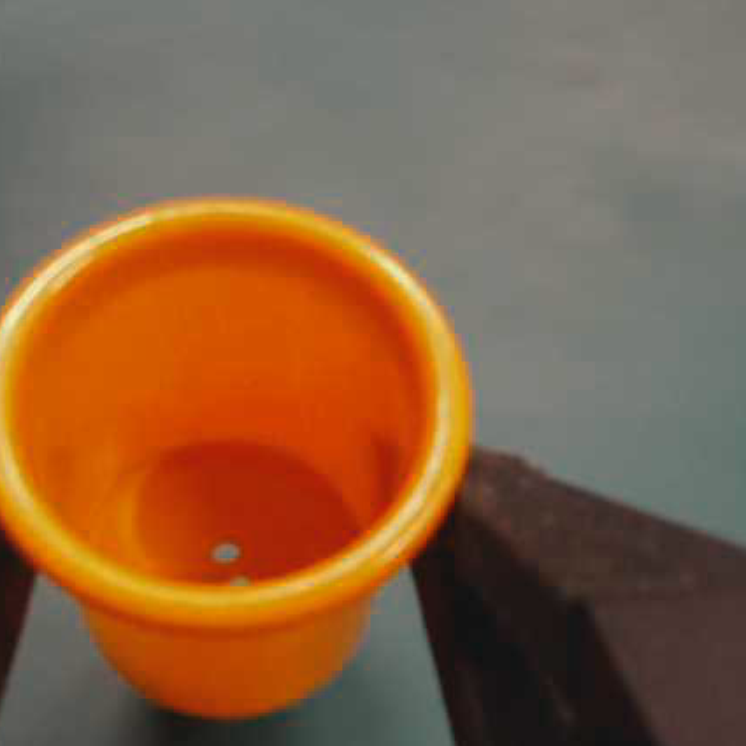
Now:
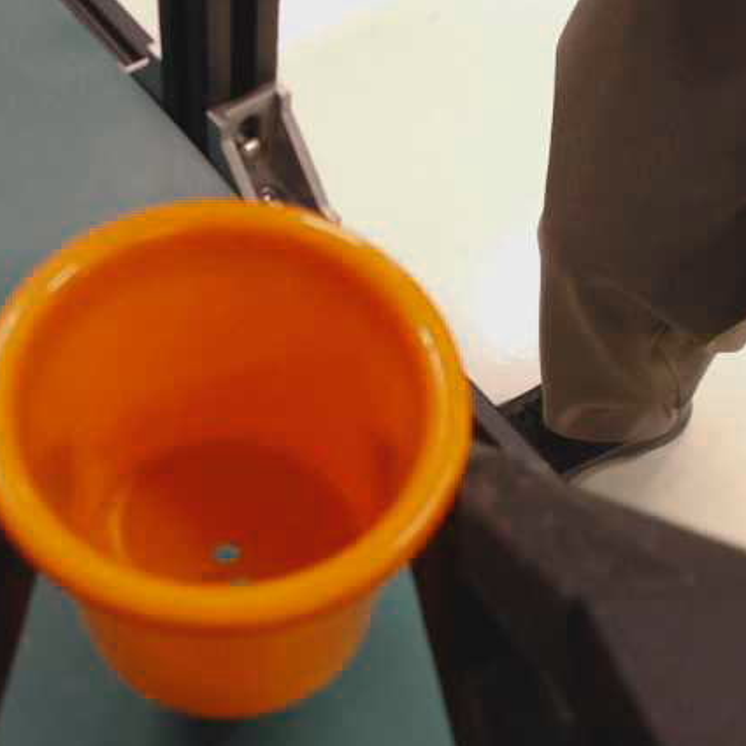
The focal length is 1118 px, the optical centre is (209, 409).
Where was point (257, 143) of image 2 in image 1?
out of view
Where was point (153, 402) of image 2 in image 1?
moved
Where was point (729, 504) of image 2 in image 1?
out of view
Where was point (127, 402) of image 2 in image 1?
moved
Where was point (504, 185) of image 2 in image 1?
out of view
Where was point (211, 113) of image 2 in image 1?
out of view
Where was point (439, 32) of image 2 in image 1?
out of view
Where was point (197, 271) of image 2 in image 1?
moved
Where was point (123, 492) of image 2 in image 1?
moved
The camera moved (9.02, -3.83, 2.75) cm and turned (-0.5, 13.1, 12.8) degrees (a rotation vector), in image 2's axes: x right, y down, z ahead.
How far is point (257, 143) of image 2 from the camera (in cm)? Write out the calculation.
In image 1: out of view, so can't triangulate
Depth: about 24.1 cm
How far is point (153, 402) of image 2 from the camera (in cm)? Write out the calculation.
In image 1: it moved, so can't triangulate
Depth: about 15.8 cm
